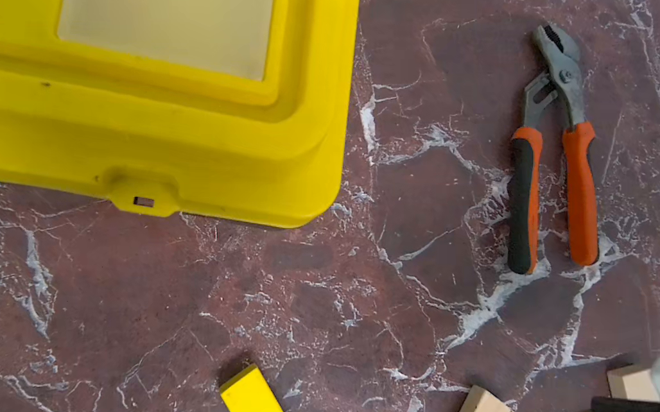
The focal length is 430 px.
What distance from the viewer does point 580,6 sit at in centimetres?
44.0

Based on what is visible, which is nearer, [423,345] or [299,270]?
[299,270]

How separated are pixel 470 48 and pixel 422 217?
146mm

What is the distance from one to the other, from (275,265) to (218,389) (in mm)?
90

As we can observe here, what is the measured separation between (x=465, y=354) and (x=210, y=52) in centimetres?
30.4

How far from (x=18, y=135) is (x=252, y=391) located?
217 mm

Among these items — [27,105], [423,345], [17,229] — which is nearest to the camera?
[27,105]

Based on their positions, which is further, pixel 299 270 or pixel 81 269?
pixel 299 270

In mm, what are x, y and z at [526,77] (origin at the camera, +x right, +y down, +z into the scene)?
(164, -105, 411)

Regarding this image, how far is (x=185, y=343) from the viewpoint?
289 millimetres

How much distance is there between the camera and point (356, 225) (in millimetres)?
342

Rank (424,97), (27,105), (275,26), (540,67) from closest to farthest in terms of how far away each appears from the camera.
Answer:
(27,105), (275,26), (424,97), (540,67)

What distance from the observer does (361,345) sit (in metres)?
0.333

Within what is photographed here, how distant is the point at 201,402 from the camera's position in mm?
289

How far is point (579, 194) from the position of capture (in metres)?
0.394

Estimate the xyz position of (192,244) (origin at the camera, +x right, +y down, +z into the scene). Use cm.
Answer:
(-10.0, 2.6, 29.8)

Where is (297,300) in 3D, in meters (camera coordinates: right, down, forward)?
(-0.027, 0.065, 0.320)

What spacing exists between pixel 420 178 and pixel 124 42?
0.273 m

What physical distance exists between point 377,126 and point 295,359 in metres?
0.179

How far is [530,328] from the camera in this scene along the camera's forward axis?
38.2cm

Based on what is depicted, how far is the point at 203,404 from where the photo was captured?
0.949 ft

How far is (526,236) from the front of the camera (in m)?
0.364

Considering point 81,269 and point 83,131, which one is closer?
point 83,131
